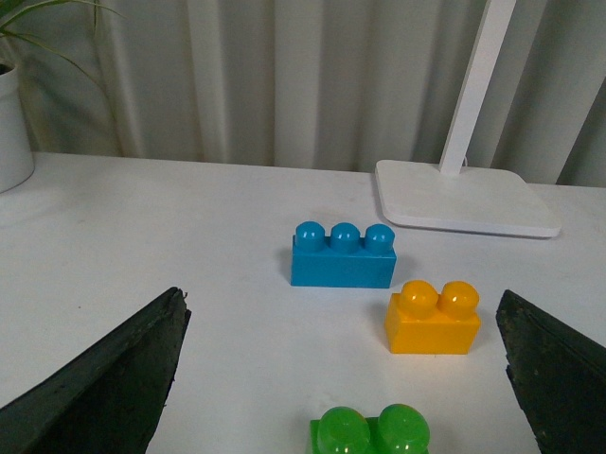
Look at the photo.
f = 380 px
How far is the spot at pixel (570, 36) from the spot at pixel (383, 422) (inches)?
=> 23.2 inches
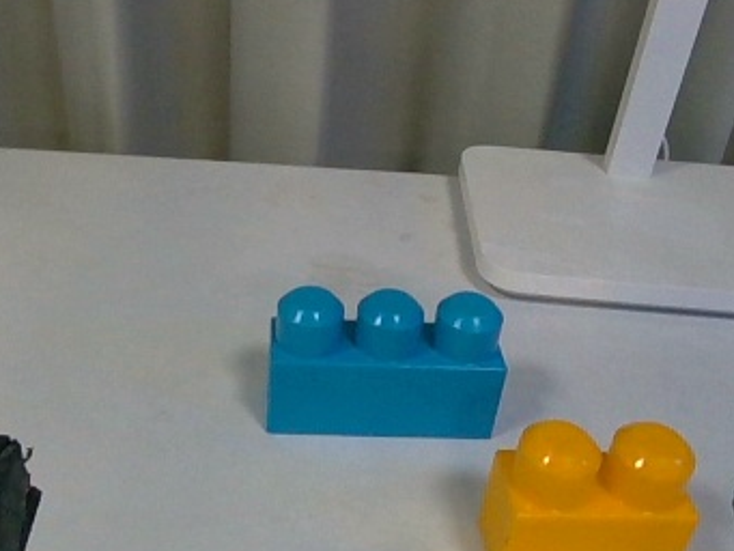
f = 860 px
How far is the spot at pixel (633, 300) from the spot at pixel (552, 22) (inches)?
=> 8.8 inches
